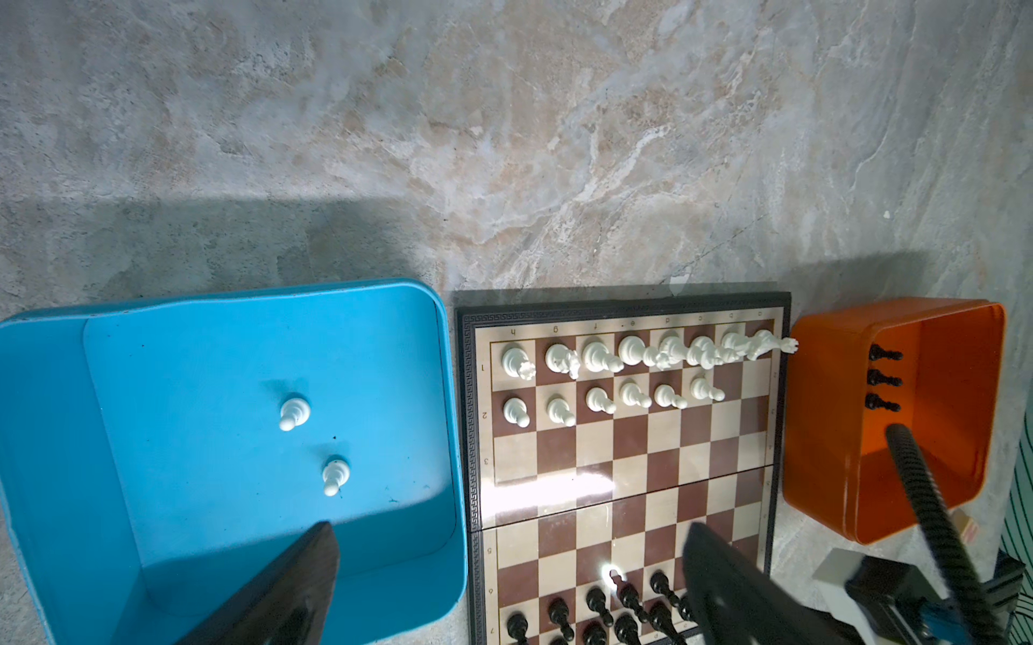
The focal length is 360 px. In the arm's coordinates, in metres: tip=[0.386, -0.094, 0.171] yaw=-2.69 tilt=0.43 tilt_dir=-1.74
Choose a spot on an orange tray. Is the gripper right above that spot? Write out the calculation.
Orange tray: pixel (827, 446)
Spot straight below the gripper: (454, 409)
Gap right in the image ≈ 0.324 m
Gap up in the image ≈ -0.067 m
Image right, in the arm's axes = (cos(yaw), sin(yaw)) = (cos(-2.69), sin(-2.69)) = (-0.900, -0.436)
Image up, in the arm's axes = (-sin(yaw), cos(yaw)) = (0.436, -0.900)
Move = gap right × image right + gap up × image up = 0.324 × (-0.900, -0.436) + (-0.067) × (0.436, -0.900) = (-0.321, -0.081) m
New position = tip + move = (0.386, -0.094) + (-0.321, -0.081) = (0.065, -0.175) m
Distance to move = √((-0.321)² + (-0.081)²) = 0.331 m
Lined up (within 0.02 m)? 0.331 ≥ 0.02, so no
